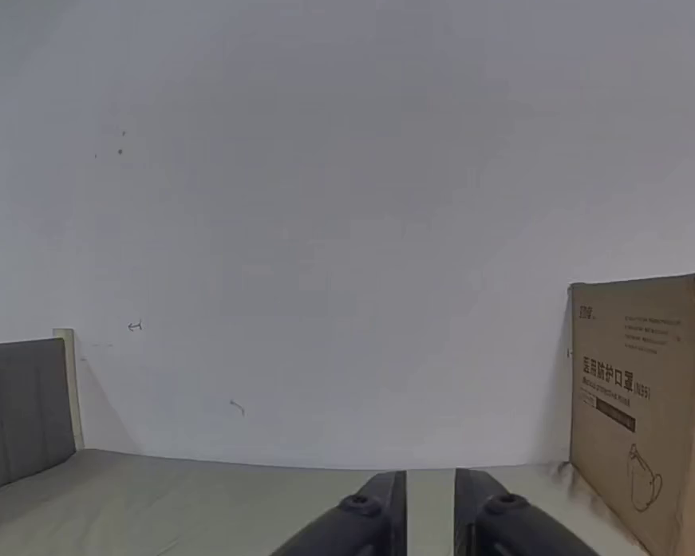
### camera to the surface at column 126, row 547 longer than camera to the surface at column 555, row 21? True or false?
false

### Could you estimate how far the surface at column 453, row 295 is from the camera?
117.5 cm

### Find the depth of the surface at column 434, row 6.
123.0 cm

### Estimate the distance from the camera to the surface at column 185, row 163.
131.1 cm

